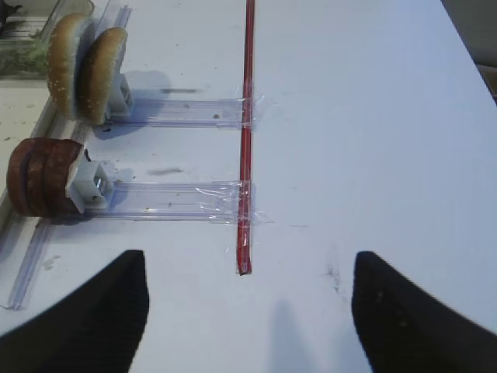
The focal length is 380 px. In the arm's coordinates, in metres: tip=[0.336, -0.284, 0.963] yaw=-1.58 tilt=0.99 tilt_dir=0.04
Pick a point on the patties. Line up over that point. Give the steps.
Patties: pixel (43, 175)
Going straight down, the gripper lands at: (266, 368)
Offset right in the picture ≈ -0.160 m
Offset up in the picture ≈ 0.121 m
Picture right, in the arm's axes = (cos(yaw), sin(yaw)) = (cos(-1.58), sin(-1.58)) = (-0.009, -1.000)
Picture up, in the arm's axes = (-sin(yaw), cos(yaw)) = (1.000, -0.009)
Move = offset right × picture right + offset up × picture up = -0.160 × (-0.009, -1.000) + 0.121 × (1.000, -0.009) = (0.122, 0.159) m
Target = tip + move = (0.336, -0.284) + (0.122, 0.159) = (0.458, -0.125) m
Distance to move = √(0.122² + 0.159²) = 0.200 m
Already lined up (within 0.02 m)? 0.200 ≥ 0.02, so no
